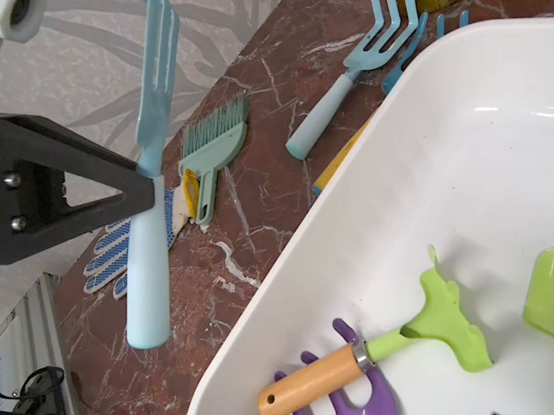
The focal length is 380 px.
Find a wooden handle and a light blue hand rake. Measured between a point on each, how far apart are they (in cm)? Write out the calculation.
Wooden handle: pixel (331, 372), depth ≈ 25.5 cm
Light blue hand rake: pixel (160, 63), depth ≈ 20.8 cm
Offset in the image plane ≈ 20.1 cm
Depth offset = 25.5 - 20.8 = 4.7 cm
Distance = √(offset in the image plane² + depth offset²) = √(20.1² + 4.7²) = 20.6 cm
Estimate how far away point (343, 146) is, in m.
0.363
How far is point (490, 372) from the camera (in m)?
0.230
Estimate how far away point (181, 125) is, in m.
0.687
